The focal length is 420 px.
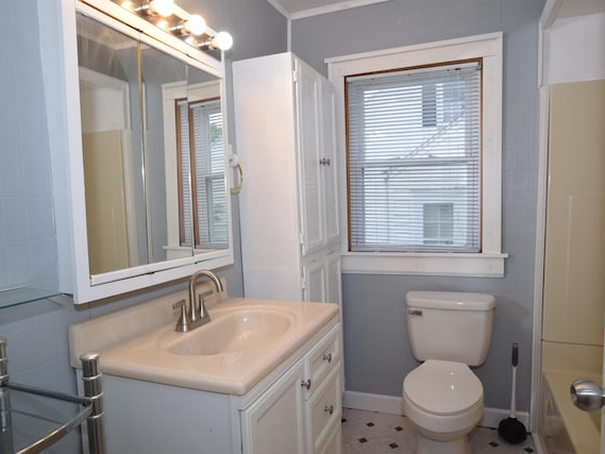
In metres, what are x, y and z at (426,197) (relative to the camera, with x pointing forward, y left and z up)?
(2.39, -0.71, 0.17)

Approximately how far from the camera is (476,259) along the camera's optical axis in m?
2.28

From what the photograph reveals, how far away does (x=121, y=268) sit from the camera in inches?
50.9

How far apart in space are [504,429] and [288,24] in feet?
8.56

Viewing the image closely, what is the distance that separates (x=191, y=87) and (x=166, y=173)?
0.39 m

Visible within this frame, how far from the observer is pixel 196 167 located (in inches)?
66.9

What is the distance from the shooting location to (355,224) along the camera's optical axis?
255 cm

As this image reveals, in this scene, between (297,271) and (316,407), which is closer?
(316,407)

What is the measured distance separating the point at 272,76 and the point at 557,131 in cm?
146

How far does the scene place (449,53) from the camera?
2.26 meters

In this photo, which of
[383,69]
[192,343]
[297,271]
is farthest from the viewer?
[383,69]

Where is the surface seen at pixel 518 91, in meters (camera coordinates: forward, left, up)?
(2.17, -1.13, 0.70)

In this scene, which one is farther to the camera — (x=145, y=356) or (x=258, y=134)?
(x=258, y=134)

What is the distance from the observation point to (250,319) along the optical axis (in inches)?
66.0

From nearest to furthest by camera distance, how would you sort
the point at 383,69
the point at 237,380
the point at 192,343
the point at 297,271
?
1. the point at 237,380
2. the point at 192,343
3. the point at 297,271
4. the point at 383,69

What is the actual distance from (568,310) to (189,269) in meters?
1.92

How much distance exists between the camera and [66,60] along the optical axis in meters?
1.10

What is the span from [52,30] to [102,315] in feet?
2.65

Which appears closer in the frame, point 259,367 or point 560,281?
point 259,367

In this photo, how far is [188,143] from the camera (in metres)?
1.65

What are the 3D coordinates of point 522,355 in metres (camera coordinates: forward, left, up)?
(2.26, -1.20, -0.70)

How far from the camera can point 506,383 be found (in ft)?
7.56

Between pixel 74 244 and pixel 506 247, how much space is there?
2.04 m
